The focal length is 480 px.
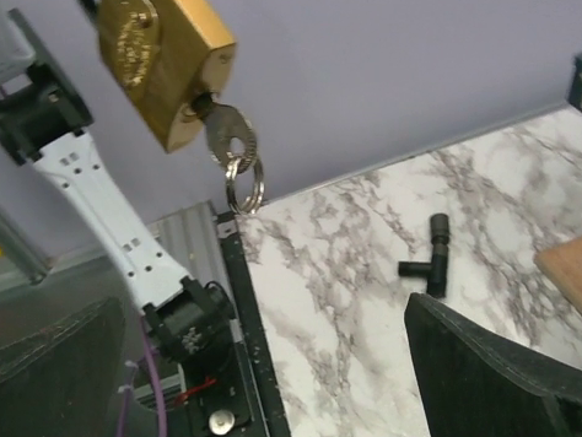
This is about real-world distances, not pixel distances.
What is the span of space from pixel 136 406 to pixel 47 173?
0.303m

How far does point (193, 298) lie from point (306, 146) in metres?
0.375

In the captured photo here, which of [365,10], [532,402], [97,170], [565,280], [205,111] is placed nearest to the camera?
[532,402]

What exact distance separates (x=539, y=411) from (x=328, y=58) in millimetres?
680

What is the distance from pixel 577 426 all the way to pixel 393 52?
722mm

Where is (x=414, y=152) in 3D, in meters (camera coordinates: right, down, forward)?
(0.208, -0.110, 0.823)

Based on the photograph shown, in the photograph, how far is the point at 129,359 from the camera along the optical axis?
63.1 cm

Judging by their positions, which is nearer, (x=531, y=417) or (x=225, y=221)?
(x=531, y=417)

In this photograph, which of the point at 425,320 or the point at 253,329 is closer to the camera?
the point at 425,320

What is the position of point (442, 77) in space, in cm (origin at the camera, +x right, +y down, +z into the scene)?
(23.9, -22.1, 77.4)

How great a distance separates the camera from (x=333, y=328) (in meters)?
0.607

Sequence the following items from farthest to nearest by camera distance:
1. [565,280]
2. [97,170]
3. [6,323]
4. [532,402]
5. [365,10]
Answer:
[6,323] → [365,10] → [565,280] → [97,170] → [532,402]

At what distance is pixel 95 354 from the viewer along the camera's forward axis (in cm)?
12.1

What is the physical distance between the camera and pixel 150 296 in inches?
19.25

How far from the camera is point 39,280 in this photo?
76.9cm

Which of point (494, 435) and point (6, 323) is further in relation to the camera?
point (6, 323)

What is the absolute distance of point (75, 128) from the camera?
18.96 inches

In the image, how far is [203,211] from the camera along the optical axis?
2.641ft

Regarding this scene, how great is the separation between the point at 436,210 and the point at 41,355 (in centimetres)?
67.0

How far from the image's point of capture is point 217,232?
777 mm

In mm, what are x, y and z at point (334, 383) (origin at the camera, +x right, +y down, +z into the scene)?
(51, 194, 557)

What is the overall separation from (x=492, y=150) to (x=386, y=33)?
253 mm

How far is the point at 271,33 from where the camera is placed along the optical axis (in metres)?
0.653
